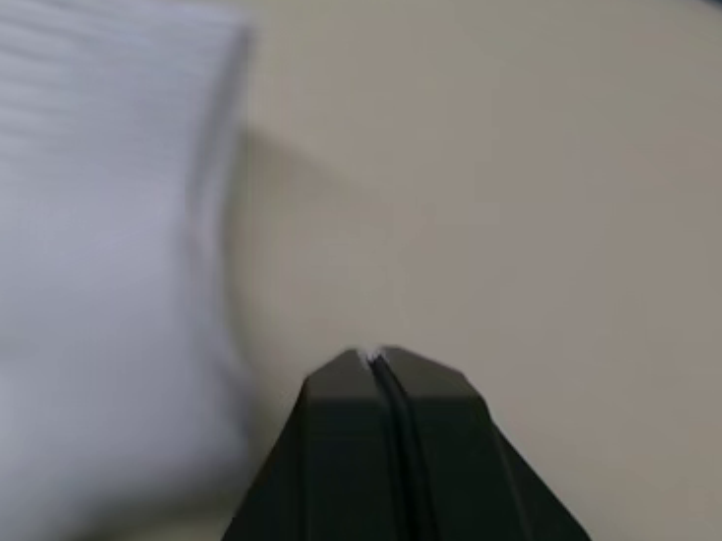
- farther one between the spot at pixel (101, 140) and the spot at pixel (433, 447): the spot at pixel (101, 140)
- the spot at pixel (254, 187) depth value: 12 cm
- the spot at pixel (26, 457) depth: 9 cm
- the spot at pixel (26, 457) distance from the spot at pixel (101, 140): 5 cm
- measured depth of the spot at pixel (0, 150): 11 cm
- the spot at pixel (120, 95) camera range: 12 cm
- the spot at pixel (441, 433) camera depth: 7 cm
- point-to-point distance the spot at pixel (120, 95)–the spot at pixel (441, 433): 8 cm
